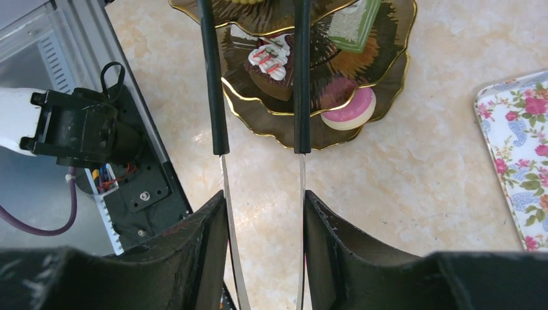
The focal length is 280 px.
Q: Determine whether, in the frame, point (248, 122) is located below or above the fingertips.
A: Point (248, 122) appears above the fingertips in the frame.
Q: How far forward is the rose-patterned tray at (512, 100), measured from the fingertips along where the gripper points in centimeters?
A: 20.4 centimeters in the pointing direction.
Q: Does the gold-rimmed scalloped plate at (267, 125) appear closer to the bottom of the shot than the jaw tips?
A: No.
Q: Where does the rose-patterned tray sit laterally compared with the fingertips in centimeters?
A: Something like 31.1 centimeters right.
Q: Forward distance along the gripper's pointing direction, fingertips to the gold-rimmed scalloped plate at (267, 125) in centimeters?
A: The gold-rimmed scalloped plate at (267, 125) is 19.2 centimeters ahead.
